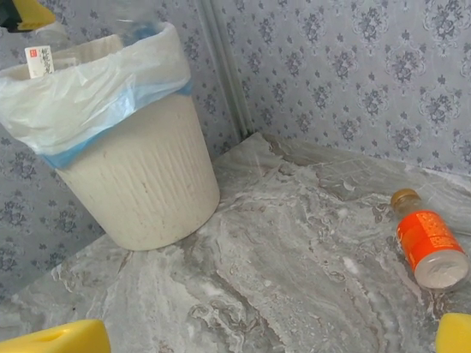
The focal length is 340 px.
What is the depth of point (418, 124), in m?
0.567
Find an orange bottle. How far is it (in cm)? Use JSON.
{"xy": [432, 246], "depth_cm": 36.5}
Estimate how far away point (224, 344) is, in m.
0.396
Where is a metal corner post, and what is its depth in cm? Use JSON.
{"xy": [223, 68], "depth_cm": 79.7}
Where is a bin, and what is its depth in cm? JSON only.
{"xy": [139, 171], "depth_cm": 47.8}
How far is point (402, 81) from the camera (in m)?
0.544
